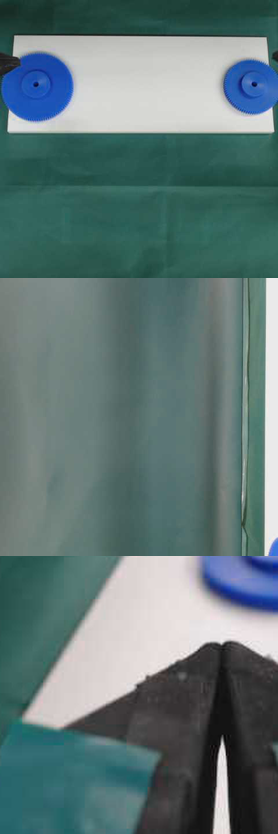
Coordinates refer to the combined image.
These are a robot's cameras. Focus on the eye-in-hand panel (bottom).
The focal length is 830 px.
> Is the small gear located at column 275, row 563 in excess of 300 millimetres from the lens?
yes
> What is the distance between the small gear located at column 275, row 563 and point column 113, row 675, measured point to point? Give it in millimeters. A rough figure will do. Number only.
148
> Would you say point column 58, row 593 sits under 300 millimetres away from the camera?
no
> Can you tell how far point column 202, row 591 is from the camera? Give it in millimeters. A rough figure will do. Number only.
600
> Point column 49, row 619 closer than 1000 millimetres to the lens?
yes
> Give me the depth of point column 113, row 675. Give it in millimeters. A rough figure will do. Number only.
529
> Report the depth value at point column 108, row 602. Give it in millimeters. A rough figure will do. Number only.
593
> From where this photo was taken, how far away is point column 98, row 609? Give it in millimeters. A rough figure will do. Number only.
586
